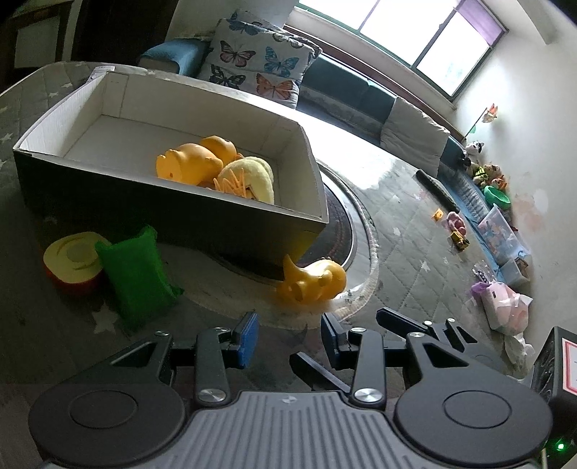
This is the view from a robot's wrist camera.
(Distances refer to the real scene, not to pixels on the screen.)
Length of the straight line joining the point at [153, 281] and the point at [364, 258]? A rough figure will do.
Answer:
It comes to 254 millimetres.
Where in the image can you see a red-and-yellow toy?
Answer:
[74, 262]
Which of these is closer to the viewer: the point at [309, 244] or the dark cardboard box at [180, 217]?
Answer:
The closer one is the dark cardboard box at [180, 217].
